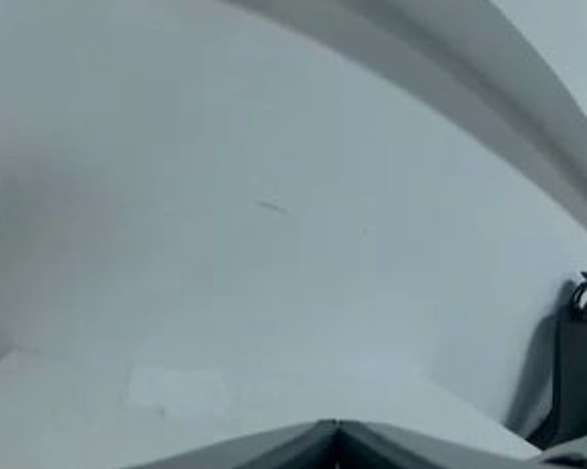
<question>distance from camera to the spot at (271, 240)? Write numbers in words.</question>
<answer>forty-seven centimetres</answer>
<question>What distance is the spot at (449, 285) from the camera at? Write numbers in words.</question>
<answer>sixty-two centimetres</answer>
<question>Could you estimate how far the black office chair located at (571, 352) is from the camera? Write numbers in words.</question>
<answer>seventy-four centimetres</answer>
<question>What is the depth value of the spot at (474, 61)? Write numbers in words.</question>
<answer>fifty-seven centimetres</answer>
